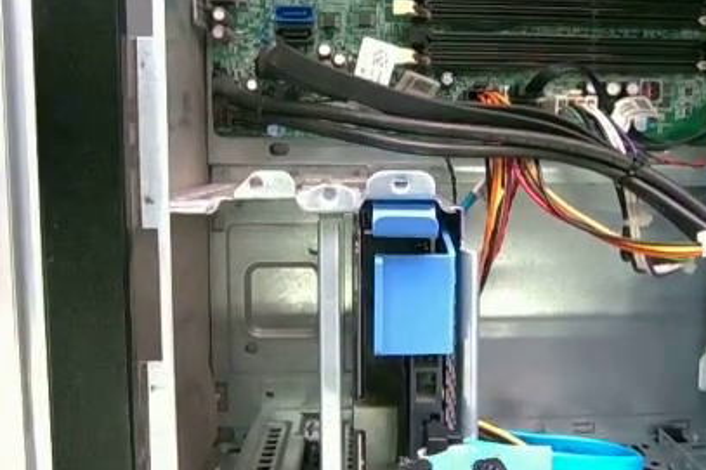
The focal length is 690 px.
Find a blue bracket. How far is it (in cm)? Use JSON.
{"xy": [411, 283], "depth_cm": 17.8}
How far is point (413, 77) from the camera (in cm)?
24.8
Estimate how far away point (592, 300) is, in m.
0.347
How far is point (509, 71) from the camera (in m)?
0.313
